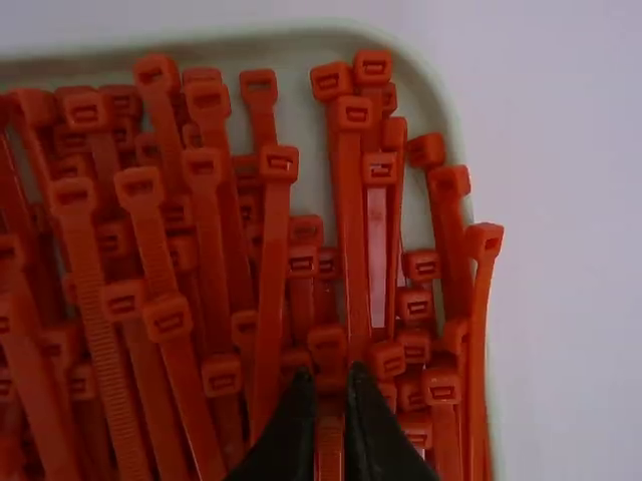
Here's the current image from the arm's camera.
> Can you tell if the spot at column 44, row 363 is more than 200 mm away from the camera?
No
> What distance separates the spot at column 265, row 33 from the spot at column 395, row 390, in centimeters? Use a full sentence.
The distance separating the spot at column 265, row 33 and the spot at column 395, row 390 is roughly 9.6 cm.
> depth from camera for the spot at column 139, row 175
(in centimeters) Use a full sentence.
The estimated depth of the spot at column 139, row 175 from the camera is 8.4 cm.
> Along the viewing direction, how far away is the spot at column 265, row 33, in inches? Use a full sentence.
The distance from the camera to the spot at column 265, row 33 is 3.8 in.
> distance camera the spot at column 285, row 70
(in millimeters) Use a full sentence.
The spot at column 285, row 70 sits 100 mm from the camera.
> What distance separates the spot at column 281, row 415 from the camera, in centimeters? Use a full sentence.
In camera coordinates, the spot at column 281, row 415 has a depth of 6.9 cm.
